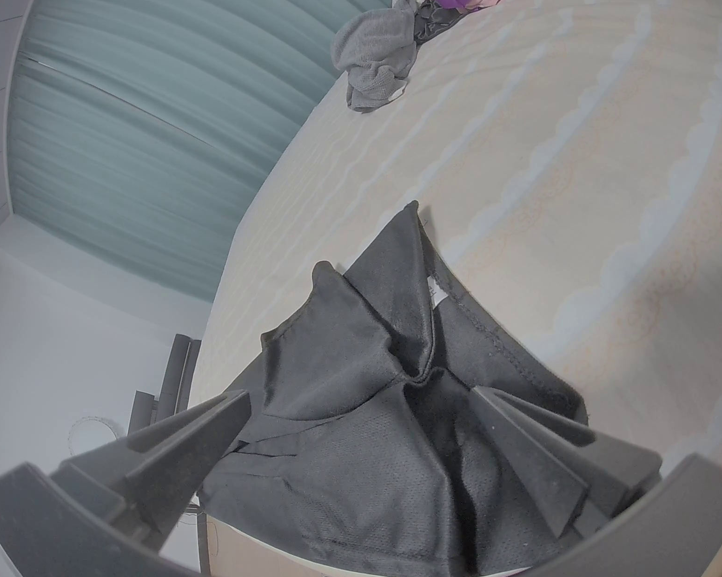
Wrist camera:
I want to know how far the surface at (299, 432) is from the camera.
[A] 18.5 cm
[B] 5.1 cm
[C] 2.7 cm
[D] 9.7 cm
[A] 18.5 cm
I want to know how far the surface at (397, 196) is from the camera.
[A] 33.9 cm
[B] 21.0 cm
[B] 21.0 cm
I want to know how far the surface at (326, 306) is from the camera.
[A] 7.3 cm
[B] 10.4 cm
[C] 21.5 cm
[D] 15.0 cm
[C] 21.5 cm
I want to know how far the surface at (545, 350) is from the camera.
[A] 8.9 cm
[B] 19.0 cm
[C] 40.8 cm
[A] 8.9 cm
